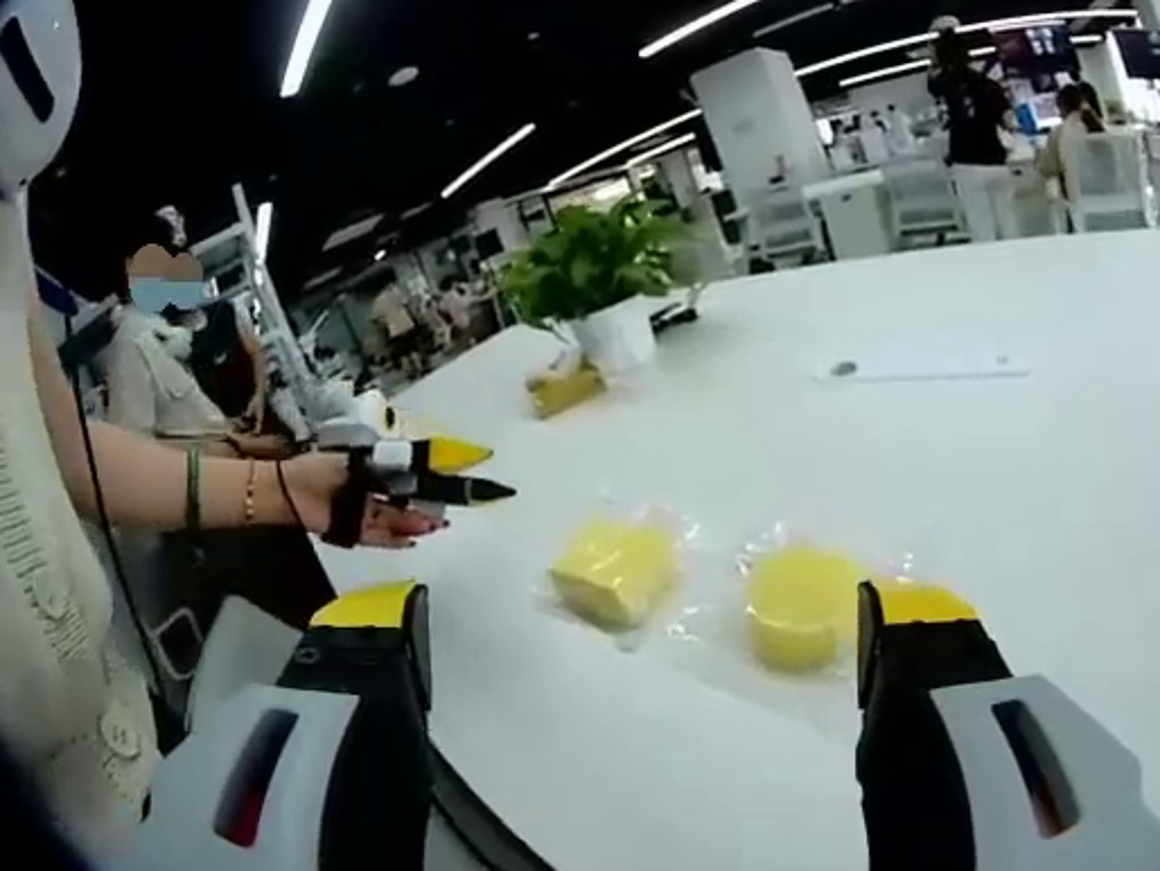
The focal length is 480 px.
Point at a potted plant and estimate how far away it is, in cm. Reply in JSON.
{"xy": [576, 280], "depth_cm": 75.9}
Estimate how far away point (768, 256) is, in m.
3.585
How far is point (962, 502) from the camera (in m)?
0.306
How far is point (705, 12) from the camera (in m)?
3.195
